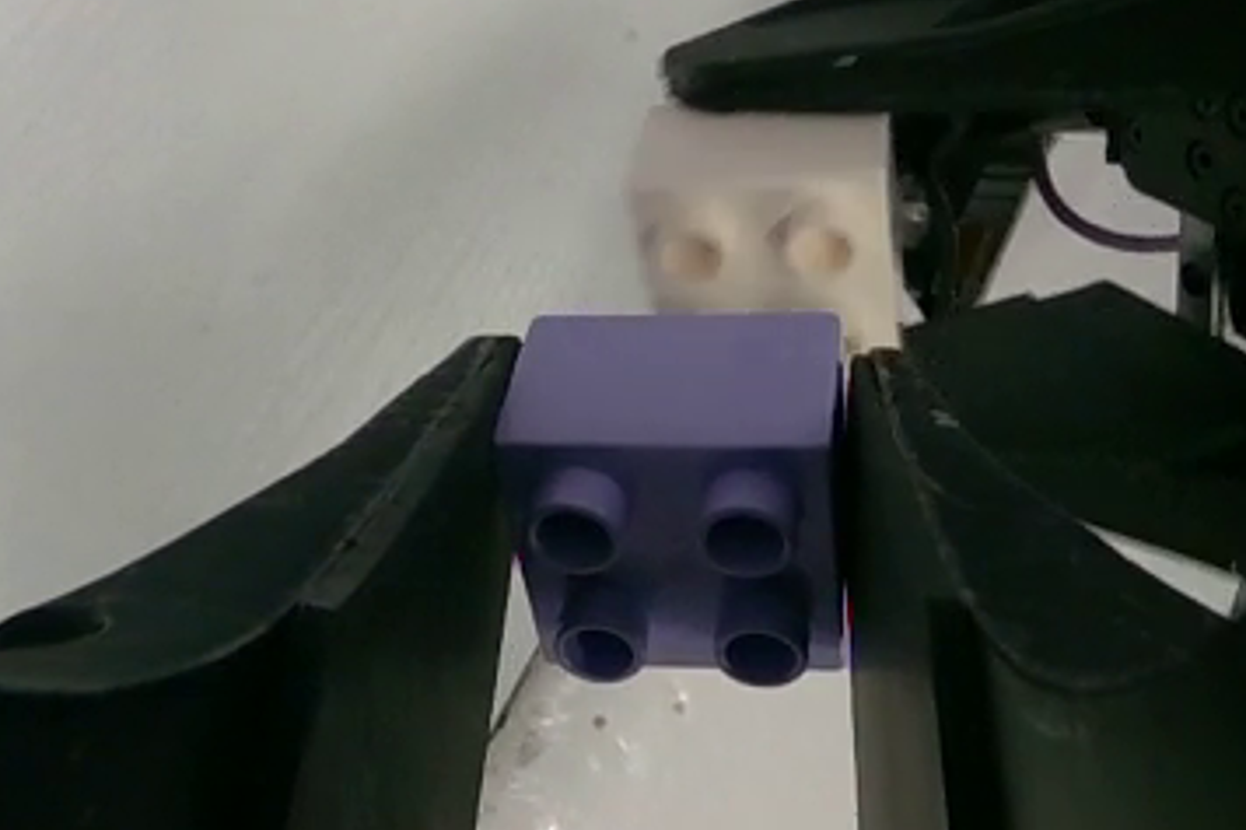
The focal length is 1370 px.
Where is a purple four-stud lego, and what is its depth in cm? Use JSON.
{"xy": [677, 492], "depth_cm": 12.3}
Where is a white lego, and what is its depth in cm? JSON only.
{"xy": [764, 232], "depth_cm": 16.7}
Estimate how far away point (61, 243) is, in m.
0.29
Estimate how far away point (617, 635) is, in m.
0.13
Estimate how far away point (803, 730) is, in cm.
50.4
